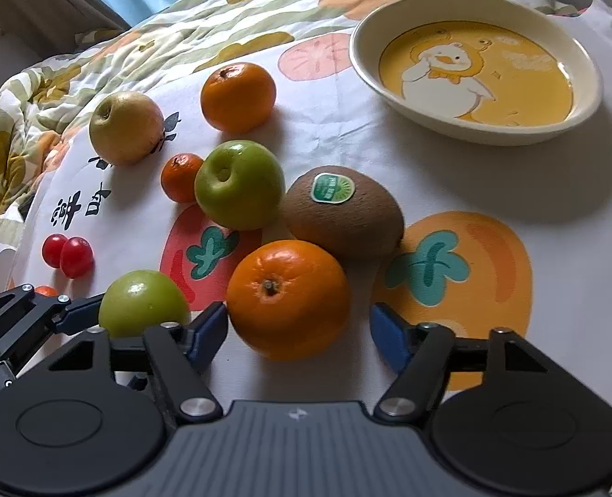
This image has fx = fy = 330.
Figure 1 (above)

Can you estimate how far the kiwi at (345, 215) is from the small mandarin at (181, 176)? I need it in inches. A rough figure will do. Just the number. 5
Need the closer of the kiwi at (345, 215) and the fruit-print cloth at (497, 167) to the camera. kiwi
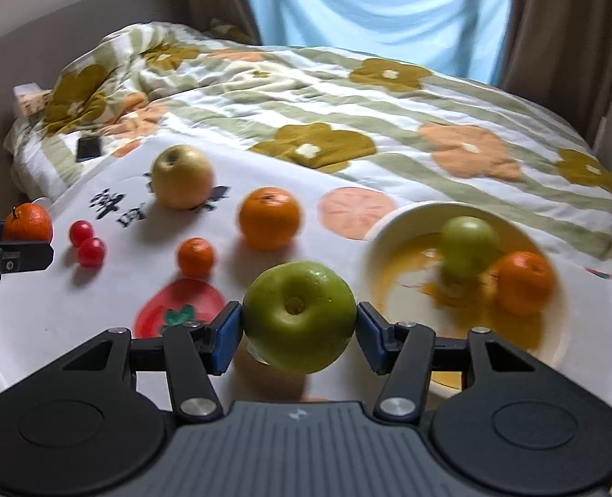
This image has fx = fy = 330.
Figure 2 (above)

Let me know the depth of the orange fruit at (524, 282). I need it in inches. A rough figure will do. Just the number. 9
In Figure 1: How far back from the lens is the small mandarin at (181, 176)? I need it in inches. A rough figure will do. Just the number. 9
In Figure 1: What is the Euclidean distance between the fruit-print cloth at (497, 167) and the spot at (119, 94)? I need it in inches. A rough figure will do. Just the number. 12
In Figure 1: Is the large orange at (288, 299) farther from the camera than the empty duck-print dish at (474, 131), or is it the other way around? empty duck-print dish
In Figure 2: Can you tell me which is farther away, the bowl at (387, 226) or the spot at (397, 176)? spot at (397, 176)
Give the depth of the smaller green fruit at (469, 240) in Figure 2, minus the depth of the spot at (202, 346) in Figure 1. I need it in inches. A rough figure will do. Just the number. 6
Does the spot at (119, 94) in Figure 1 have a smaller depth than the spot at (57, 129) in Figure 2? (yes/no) Yes
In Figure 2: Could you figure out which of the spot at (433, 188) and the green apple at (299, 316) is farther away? spot at (433, 188)
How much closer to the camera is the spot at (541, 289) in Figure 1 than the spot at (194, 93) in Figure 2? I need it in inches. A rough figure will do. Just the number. 33
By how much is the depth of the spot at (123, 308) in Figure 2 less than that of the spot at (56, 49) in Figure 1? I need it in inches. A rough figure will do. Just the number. 34
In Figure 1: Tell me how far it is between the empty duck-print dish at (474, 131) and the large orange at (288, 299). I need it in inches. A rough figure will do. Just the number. 5
